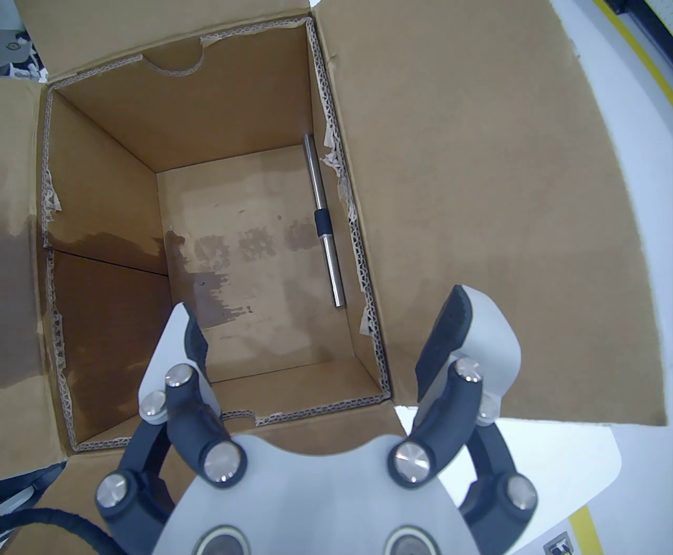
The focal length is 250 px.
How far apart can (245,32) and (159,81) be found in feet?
0.28

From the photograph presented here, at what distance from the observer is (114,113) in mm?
217

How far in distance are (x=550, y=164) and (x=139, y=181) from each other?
39.5 centimetres

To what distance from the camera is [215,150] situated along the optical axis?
30.8cm

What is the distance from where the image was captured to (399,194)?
162 millimetres

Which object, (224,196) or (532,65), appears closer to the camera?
(532,65)

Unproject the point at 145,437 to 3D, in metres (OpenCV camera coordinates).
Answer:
(-0.055, 0.047, 0.075)

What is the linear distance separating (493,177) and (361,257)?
0.10 metres

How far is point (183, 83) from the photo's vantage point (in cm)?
20.5

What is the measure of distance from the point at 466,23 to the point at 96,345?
0.37 metres

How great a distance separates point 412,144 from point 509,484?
173mm

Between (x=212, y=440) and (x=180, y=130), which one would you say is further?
(x=180, y=130)

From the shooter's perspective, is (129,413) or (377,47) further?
(129,413)

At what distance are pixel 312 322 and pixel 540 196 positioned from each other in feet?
0.82

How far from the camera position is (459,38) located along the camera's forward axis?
162 millimetres

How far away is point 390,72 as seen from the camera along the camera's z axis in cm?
16.5

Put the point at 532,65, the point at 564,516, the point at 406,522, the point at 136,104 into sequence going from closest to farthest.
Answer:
the point at 406,522 → the point at 532,65 → the point at 136,104 → the point at 564,516

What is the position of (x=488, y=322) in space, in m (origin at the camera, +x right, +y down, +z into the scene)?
(0.051, 0.014, 0.081)

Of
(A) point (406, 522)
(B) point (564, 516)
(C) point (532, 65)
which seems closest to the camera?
(A) point (406, 522)

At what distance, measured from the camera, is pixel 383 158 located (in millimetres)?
163

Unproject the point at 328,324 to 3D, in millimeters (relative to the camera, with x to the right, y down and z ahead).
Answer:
(-1, 54, 316)

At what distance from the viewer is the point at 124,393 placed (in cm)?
22.4

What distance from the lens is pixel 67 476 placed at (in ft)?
0.54
